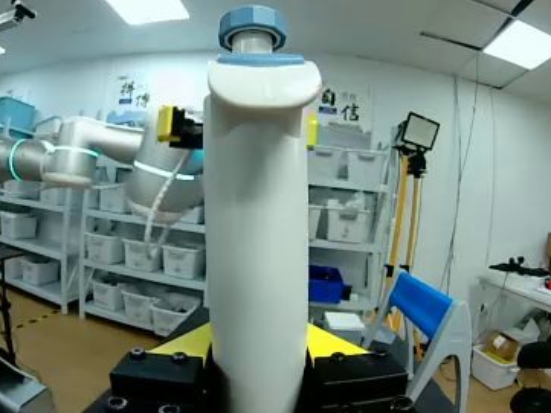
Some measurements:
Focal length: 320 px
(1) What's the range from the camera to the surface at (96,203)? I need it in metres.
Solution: About 2.529 metres.
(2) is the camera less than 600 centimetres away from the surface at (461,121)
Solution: Yes.
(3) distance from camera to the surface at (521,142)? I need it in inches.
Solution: Estimated at 102.7 inches.
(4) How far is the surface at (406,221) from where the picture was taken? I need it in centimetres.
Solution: Roughly 261.6 centimetres from the viewpoint.
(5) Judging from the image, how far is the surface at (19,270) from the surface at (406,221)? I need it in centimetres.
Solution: Somewhere around 378.0 centimetres.
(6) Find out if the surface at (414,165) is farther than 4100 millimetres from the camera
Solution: No.
